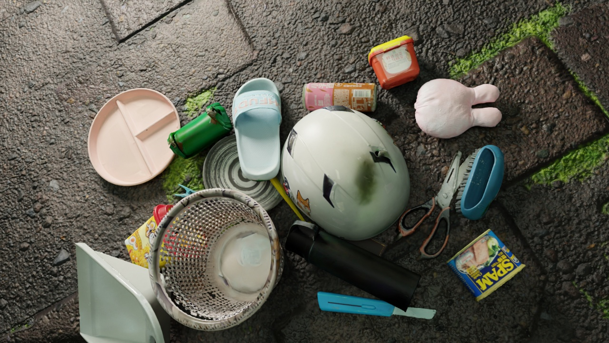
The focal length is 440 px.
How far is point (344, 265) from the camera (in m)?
0.742
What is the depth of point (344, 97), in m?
0.863
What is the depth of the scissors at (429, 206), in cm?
82.5
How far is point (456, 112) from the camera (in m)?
0.813
